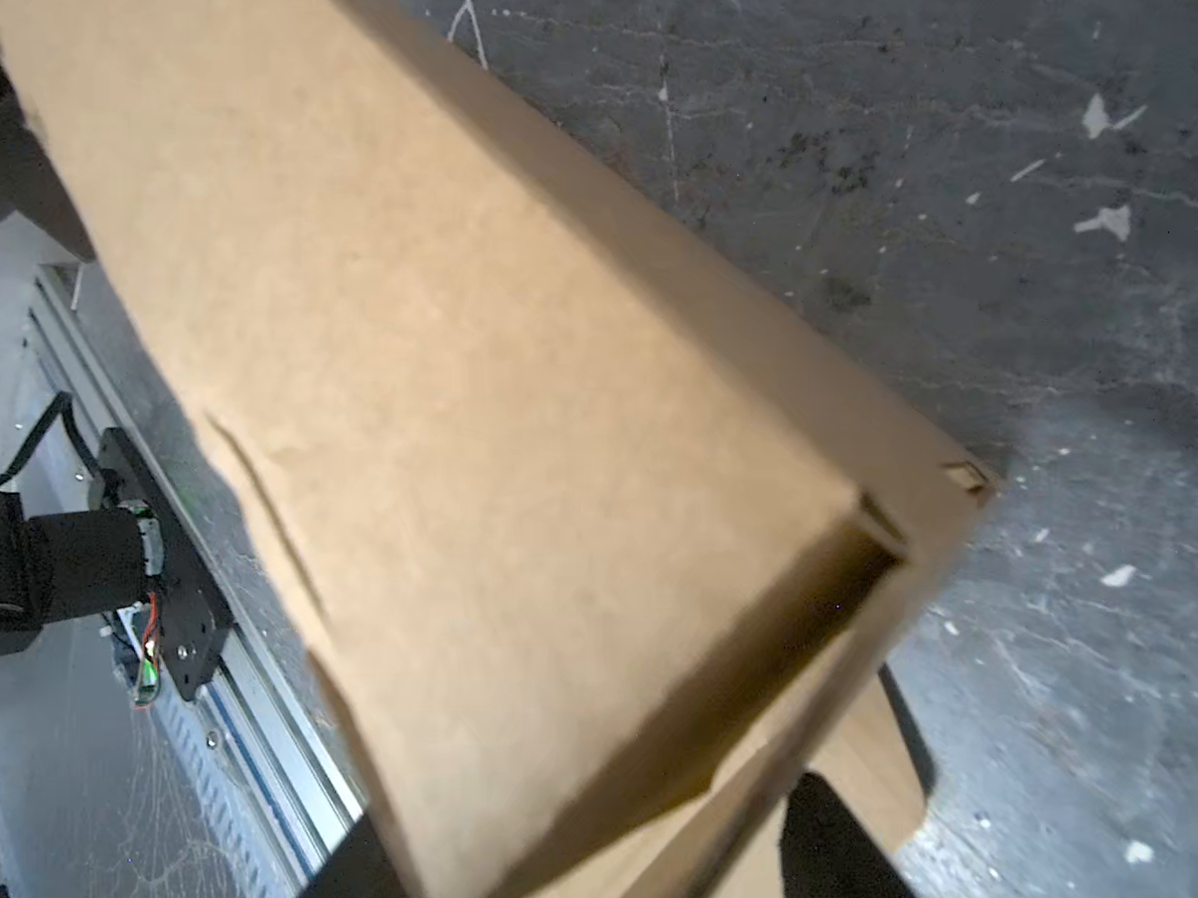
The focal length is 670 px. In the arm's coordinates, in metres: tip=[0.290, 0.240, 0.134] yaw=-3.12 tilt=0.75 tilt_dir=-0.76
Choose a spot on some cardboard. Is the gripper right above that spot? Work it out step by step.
Cardboard: pixel (442, 440)
Where the gripper would land: (850, 619)
Offset right in the image ≈ 0.003 m
Offset up in the image ≈ 0.048 m
Image right, in the arm's axes = (cos(yaw), sin(yaw)) = (cos(-3.12), sin(-3.12)) = (-1.000, -0.022)
Image up, in the arm's axes = (-sin(yaw), cos(yaw)) = (0.022, -1.000)
Move = offset right × image right + offset up × image up = 0.003 × (-1.000, -0.022) + 0.048 × (0.022, -1.000) = (-0.002, -0.048) m
Target = tip + move = (0.290, 0.240) + (-0.002, -0.048) = (0.288, 0.192) m
Length of the move = √((-0.002)² + (-0.048)²) = 0.048 m
Lined up (within 0.02 m)? 0.048 ≥ 0.02, so no
